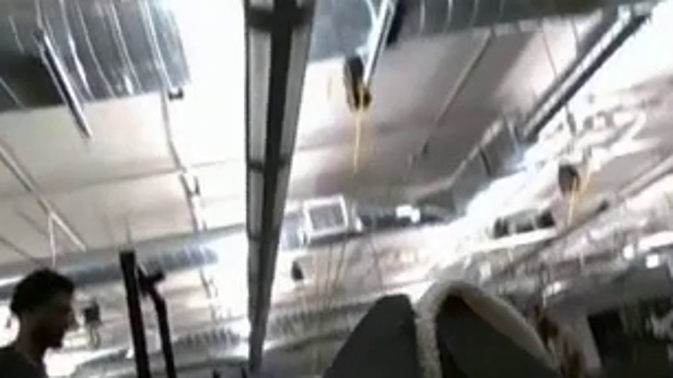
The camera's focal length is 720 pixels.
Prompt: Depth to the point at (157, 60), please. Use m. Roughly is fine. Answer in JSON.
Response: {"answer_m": 2.8}

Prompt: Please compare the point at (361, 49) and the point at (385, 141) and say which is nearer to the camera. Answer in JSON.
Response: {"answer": "point at (361, 49)"}

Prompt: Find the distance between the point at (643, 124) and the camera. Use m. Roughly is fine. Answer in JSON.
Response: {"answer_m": 5.2}

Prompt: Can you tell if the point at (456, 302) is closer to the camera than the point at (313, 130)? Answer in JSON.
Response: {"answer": true}

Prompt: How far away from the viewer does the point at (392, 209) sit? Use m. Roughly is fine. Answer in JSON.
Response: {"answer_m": 5.7}

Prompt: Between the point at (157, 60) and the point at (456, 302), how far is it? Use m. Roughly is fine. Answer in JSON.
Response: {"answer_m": 2.8}

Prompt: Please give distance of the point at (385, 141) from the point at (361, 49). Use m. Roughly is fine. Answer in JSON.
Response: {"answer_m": 2.0}

